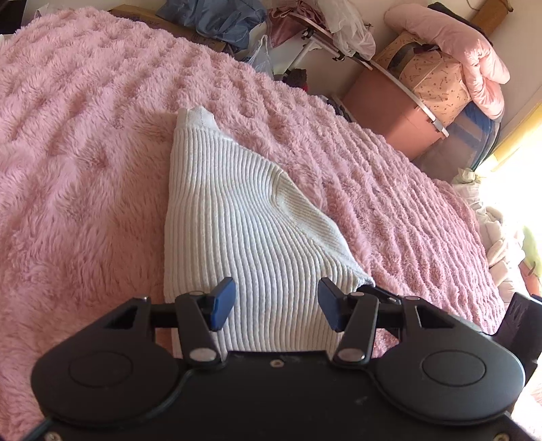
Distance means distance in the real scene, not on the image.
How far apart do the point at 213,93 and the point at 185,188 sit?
0.921 ft

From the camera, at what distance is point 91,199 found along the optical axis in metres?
0.188

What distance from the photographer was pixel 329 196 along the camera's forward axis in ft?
1.302

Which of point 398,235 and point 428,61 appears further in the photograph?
point 428,61

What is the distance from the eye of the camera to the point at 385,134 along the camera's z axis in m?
1.208

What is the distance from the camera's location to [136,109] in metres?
0.279

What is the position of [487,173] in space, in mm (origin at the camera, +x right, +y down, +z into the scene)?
(1259, -284, 1119)

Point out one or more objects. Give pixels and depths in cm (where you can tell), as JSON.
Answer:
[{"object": "white ribbed knit garment", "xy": [236, 217]}, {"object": "fluffy pink blanket", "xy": [84, 170], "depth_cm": 19.8}]

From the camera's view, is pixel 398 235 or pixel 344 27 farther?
pixel 344 27

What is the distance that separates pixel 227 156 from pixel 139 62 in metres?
0.303

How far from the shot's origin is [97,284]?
0.159 m

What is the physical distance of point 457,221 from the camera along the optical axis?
93.3 centimetres

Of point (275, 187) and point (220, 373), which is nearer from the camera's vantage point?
point (220, 373)

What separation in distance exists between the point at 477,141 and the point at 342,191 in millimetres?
1323

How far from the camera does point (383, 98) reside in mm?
1199

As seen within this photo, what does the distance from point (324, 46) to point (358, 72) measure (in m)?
0.403

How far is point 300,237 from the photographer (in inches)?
9.23

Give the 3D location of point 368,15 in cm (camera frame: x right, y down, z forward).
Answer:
(55.4, -127.2, 110.7)
